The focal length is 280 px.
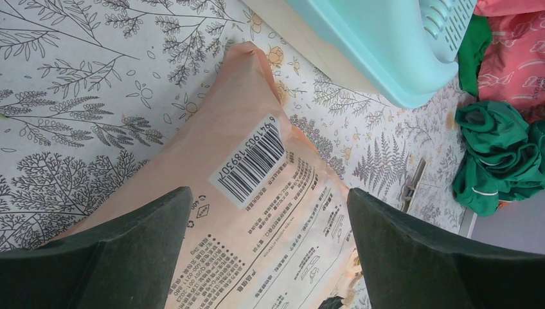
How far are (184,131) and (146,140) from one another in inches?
1.49

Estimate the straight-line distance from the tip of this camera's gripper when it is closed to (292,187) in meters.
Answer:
0.065

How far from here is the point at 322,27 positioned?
0.191 meters

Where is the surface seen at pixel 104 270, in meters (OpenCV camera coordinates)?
(-0.046, 0.030, 0.074)

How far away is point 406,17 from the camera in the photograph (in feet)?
0.625

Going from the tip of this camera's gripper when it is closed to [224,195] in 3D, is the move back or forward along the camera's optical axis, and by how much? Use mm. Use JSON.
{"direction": "forward", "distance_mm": 36}

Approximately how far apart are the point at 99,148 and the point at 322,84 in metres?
0.237

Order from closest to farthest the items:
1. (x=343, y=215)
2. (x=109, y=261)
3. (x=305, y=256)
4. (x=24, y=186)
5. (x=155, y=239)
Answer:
1. (x=109, y=261)
2. (x=155, y=239)
3. (x=24, y=186)
4. (x=305, y=256)
5. (x=343, y=215)

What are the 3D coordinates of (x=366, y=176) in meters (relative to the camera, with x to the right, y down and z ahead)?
(0.136, 0.027, 0.407)

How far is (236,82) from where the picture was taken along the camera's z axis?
21.8 cm

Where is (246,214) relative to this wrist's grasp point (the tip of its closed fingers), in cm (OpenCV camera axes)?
(-1.7, 2.1, 4.4)

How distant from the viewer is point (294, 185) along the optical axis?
21.3cm

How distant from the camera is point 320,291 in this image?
249mm

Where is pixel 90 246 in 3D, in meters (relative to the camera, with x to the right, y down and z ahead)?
(-0.047, 0.023, 0.070)

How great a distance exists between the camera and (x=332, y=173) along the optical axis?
0.256 metres

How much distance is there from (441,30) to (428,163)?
0.324 m

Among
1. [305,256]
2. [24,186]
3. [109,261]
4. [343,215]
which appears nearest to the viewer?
[109,261]

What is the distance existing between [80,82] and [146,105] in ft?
0.143

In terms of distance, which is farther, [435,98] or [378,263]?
[435,98]

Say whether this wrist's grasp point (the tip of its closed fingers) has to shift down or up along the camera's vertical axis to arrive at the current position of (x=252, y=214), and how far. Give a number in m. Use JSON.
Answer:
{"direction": "down", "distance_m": 0.022}

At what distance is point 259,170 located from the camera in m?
0.199

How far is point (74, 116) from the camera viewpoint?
0.185 m

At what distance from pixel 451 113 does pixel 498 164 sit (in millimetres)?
172

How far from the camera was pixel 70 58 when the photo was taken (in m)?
0.180

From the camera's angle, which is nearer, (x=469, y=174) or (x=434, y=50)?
(x=434, y=50)

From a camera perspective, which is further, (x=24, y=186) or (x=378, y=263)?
(x=24, y=186)

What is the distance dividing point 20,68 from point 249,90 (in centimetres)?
14.4
